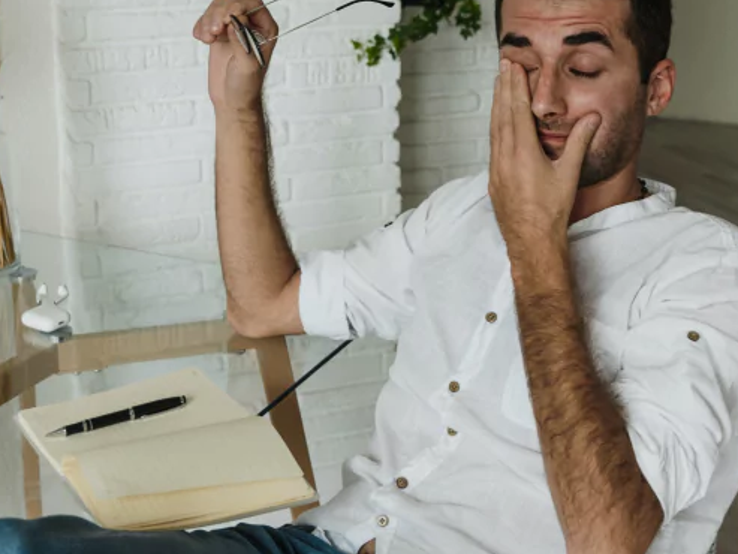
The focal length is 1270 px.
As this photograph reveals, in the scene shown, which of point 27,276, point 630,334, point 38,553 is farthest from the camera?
point 27,276

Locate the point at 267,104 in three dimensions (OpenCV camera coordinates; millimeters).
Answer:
(-211, -359, 2622)

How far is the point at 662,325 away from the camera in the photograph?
1314 millimetres

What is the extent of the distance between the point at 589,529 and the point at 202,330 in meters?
0.73

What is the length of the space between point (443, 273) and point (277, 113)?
118 centimetres

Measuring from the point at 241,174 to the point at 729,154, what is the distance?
4368 millimetres

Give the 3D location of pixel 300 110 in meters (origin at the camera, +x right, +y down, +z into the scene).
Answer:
(-0.15, -0.36, 2.70)

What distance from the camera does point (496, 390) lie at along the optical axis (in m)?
1.45

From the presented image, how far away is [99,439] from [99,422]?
0.04 m

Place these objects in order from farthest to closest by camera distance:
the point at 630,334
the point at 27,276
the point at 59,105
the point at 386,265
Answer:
the point at 59,105 → the point at 27,276 → the point at 386,265 → the point at 630,334

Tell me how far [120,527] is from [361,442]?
0.43 meters

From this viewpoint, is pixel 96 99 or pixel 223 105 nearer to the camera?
pixel 223 105

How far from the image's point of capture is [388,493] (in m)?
1.44

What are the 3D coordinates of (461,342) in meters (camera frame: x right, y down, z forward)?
(0.11, 0.08, 1.51)

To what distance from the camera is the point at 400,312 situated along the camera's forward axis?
1694mm

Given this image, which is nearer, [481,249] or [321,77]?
[481,249]

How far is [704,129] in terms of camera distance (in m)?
6.28

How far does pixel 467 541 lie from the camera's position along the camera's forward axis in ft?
4.50

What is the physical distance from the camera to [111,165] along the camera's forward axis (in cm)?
251

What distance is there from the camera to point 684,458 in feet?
4.06

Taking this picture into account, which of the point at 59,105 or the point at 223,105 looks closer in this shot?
the point at 223,105

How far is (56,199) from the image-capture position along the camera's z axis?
2488 millimetres

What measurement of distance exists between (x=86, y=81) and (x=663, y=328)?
4.79ft
